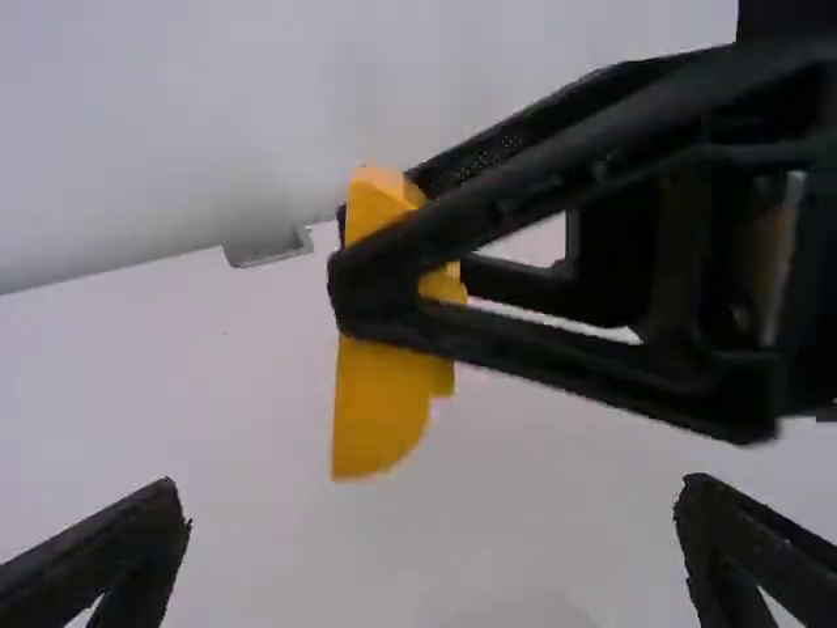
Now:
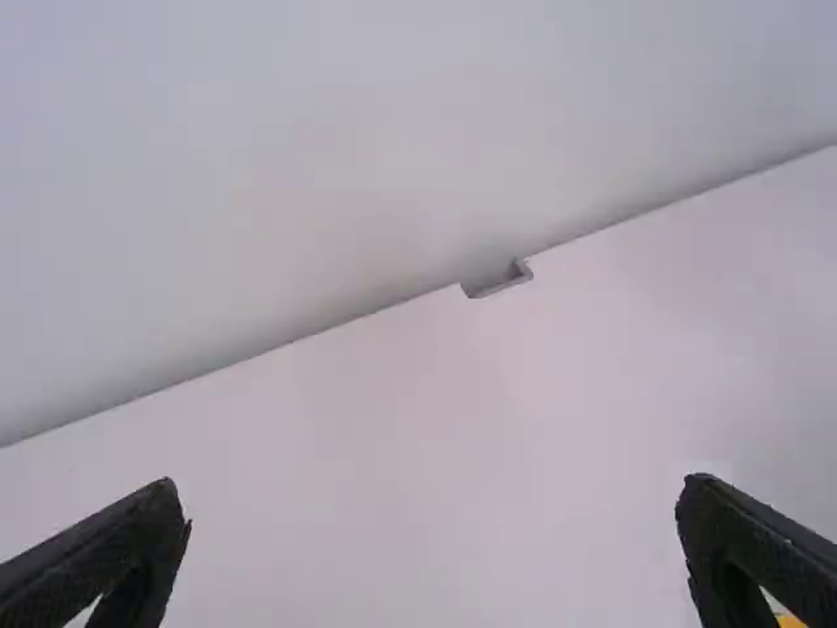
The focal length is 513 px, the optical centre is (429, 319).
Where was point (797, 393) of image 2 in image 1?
[557, 407]
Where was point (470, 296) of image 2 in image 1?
[232, 264]
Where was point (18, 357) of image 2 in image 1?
out of view
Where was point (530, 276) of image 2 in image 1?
[308, 248]
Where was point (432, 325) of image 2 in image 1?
[176, 297]
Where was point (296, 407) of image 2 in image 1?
out of view
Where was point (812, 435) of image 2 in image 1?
[564, 452]
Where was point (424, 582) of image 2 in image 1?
out of view
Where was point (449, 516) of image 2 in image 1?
hidden
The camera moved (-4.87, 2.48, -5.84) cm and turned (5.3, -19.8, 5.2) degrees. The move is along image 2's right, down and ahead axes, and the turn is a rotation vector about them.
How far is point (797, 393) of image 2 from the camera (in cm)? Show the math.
Same point in image 1: (557, 407)
Lens distortion: small
Corrected for the turn = (557, 407) rotated by (-5.3, 19.8, -5.2) degrees = (790, 453)
Parallax in y = 453 - 393 = 60 px
Pixels from centre = 453 - 319 = 134 px
Depth = (focal length × move down - pixels from centre × move ahead) / parallax = (513 × 2.48 - 134 × (-5.84)) / 60 = (1272.24 - (-782.56)) / 60 = 2054.8 / 60 = 34.2 cm
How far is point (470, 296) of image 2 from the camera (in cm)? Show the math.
Same point in image 1: (232, 264)
Lens distortion: small
Corrected for the turn = (232, 264) rotated by (-5.3, 19.8, -5.2) degrees = (417, 323)
Parallax in x = 417 - 470 = -53 px
Pixels from centre = 417 - 429 = -12 px
Depth = (focal length × move right - pixels from centre × move ahead) / parallax = (513 × (-4.87) - (-12) × (-5.84)) / (-53) = (-2498.31 - 70.08) / (-53) = -2568.39 / (-53) = 48.5 cm
